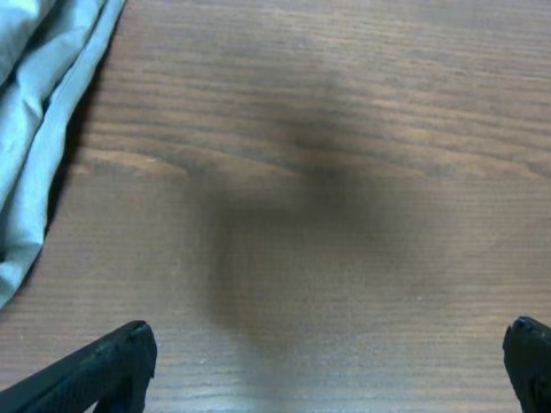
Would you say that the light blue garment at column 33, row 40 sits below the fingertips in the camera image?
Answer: no
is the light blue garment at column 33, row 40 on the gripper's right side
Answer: no
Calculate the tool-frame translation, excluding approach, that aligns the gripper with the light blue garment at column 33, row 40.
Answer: left 17.9 cm; up 6.4 cm
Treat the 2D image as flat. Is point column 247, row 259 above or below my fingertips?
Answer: above
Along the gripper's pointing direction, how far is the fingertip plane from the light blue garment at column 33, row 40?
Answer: 17.2 cm
